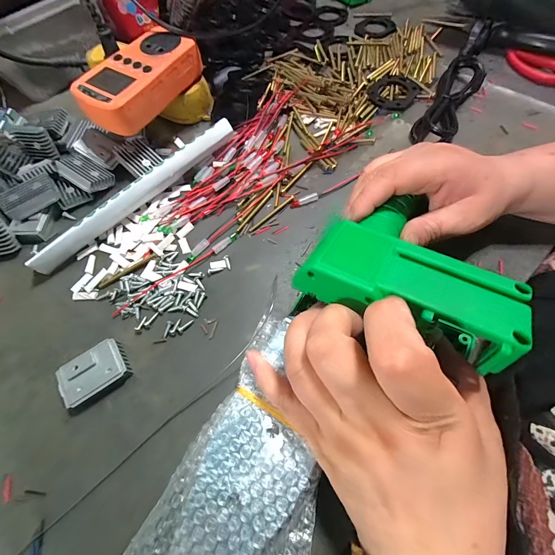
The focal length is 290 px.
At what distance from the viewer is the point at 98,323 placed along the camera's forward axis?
0.244 m

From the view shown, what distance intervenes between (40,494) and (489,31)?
0.654 metres

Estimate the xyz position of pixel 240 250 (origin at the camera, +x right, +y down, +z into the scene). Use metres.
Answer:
(-0.034, -0.025, 0.265)

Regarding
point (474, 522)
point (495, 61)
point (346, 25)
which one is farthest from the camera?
point (346, 25)

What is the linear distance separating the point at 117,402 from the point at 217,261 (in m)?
0.133

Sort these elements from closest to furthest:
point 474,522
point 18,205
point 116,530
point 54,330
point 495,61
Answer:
point 474,522 < point 116,530 < point 54,330 < point 18,205 < point 495,61

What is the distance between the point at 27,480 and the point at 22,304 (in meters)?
0.141

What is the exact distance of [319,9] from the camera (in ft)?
1.546

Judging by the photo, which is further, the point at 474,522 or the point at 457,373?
the point at 457,373

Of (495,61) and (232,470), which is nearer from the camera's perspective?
(232,470)

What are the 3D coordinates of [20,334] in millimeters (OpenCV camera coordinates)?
(-217, 48, 245)

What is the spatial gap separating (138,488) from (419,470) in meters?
0.170

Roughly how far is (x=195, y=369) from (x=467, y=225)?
0.223 meters

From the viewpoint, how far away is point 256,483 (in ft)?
0.521

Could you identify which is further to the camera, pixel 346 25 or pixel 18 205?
pixel 346 25

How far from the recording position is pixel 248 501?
157 mm

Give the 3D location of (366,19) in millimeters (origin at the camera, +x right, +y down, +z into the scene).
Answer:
(137, -397, 447)

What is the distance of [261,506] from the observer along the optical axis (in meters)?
0.155

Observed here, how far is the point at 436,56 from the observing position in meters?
0.393

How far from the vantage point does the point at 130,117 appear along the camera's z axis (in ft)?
0.897

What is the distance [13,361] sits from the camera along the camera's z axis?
23.6cm

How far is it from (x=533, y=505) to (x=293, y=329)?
0.427 feet

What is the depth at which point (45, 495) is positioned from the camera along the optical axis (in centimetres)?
19.1
